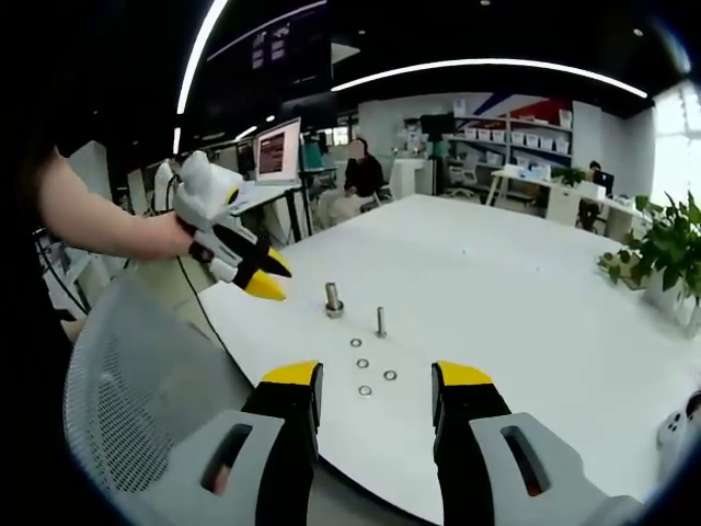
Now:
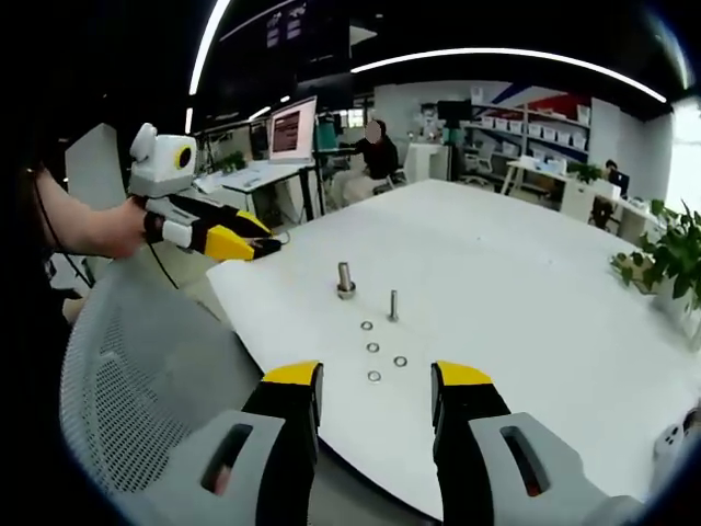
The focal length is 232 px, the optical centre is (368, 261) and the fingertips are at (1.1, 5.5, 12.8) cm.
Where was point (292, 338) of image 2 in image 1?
[284, 356]
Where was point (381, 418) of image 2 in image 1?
[374, 429]
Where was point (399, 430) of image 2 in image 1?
[392, 439]
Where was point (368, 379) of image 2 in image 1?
[359, 394]
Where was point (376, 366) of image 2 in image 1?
[366, 381]
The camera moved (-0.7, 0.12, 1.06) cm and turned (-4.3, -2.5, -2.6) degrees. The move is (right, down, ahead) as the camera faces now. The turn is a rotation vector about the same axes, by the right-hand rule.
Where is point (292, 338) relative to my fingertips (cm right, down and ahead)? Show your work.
In image 1: (284, 356)
Lens distortion: too large to triangulate
Depth: about 33.6 cm
Right of the camera: about -11.8 cm
Down from the camera: about 11.9 cm
Offset = (right, down, depth) - fingertips = (-11.8, 11.9, 33.6) - (1.1, 5.5, 12.8) = (-12.9, 6.4, 20.8) cm
Is that point where the fingertips would close? no
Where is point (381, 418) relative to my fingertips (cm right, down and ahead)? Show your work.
In image 1: (374, 429)
Lens distortion: too large to triangulate
Depth: about 22.4 cm
Right of the camera: about 1.6 cm
Down from the camera: about 18.1 cm
Offset = (right, down, depth) - fingertips = (1.6, 18.1, 22.4) - (1.1, 5.5, 12.8) = (0.5, 12.6, 9.6) cm
Is that point where the fingertips would close? no
